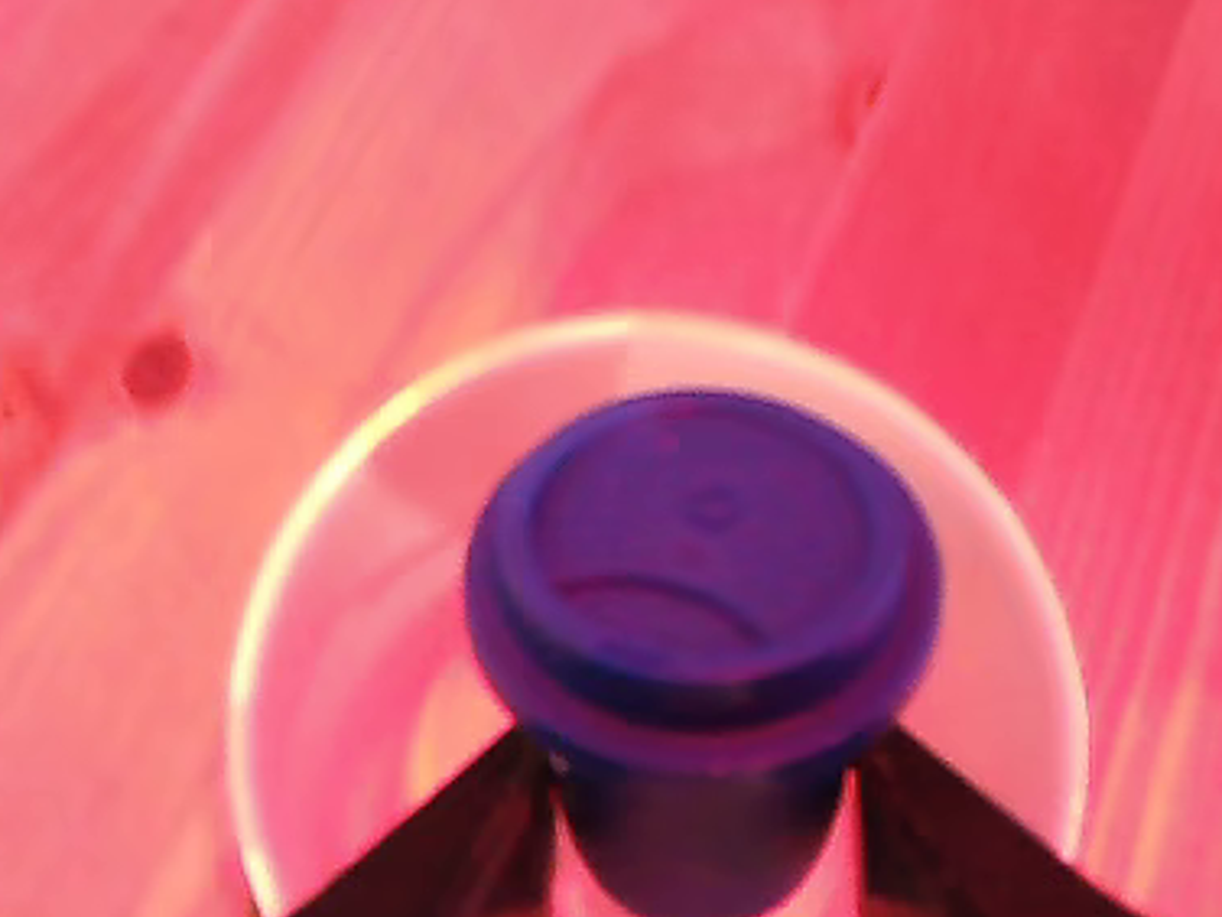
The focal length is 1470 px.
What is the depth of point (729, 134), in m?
0.256
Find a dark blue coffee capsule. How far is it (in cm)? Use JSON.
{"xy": [703, 580], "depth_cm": 9.6}
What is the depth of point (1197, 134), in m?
0.264
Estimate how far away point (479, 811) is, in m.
0.110
